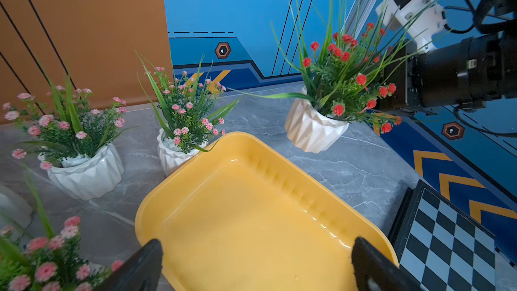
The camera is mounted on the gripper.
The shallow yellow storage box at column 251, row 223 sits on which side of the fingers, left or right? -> To center on the shallow yellow storage box at column 251, row 223, the arm must translate left.
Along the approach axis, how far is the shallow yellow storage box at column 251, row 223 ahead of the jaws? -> For the fingertips to be even with the shallow yellow storage box at column 251, row 223, the arm must advance 19.2cm.
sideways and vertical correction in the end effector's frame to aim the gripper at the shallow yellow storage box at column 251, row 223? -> Aligning the claw with the shallow yellow storage box at column 251, row 223 in the gripper's own frame takes 1.4cm to the left and 20.6cm down.
